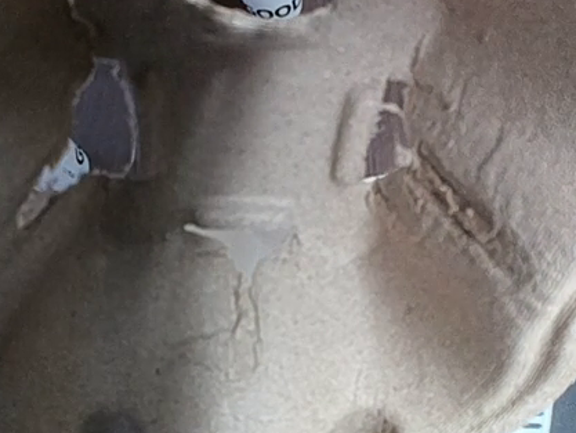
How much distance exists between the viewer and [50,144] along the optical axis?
55 millimetres

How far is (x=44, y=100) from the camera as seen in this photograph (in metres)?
0.052

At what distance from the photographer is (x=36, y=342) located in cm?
5.7

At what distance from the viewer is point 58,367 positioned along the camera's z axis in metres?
0.058

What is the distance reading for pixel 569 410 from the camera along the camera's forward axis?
0.335 meters

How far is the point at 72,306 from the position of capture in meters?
0.061

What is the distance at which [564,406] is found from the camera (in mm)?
338

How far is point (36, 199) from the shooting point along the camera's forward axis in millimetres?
56

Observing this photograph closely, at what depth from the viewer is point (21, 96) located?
1.93 inches
